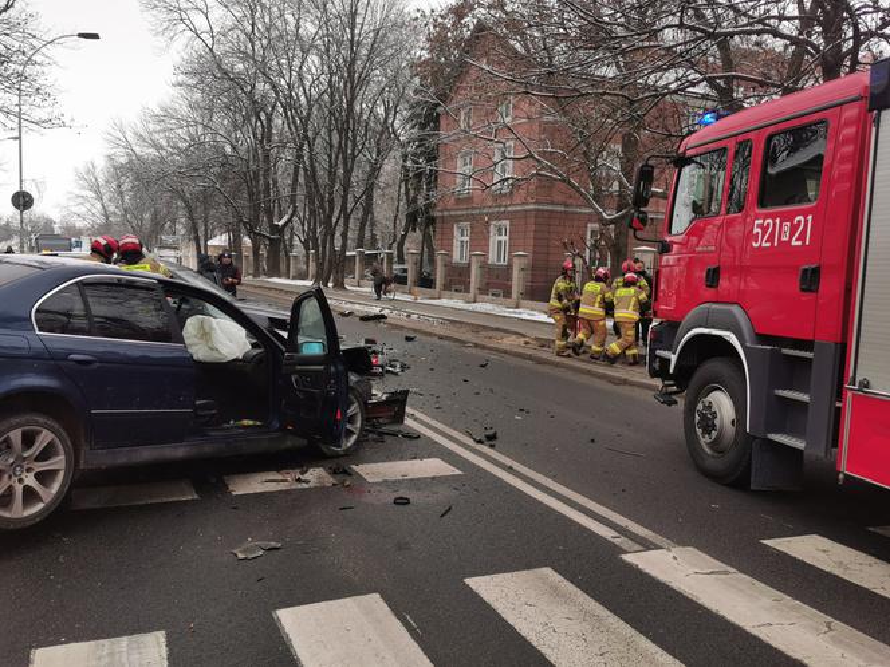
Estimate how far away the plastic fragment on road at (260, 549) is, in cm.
402.7
